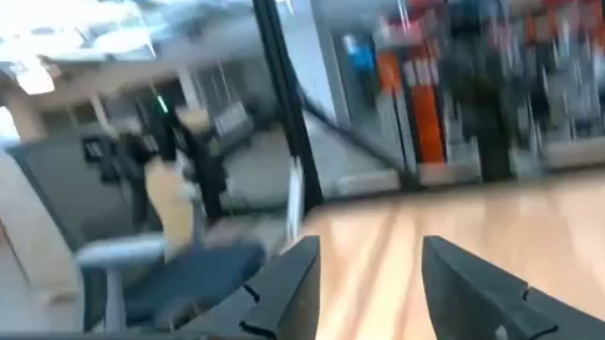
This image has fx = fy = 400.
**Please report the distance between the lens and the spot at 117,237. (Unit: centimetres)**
145 centimetres

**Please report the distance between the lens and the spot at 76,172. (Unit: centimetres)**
140 centimetres

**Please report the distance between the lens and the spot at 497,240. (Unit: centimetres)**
51 centimetres

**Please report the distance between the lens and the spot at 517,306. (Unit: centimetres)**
6 centimetres

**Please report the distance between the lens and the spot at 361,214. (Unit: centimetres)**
73 centimetres

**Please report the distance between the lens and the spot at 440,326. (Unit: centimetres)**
9 centimetres

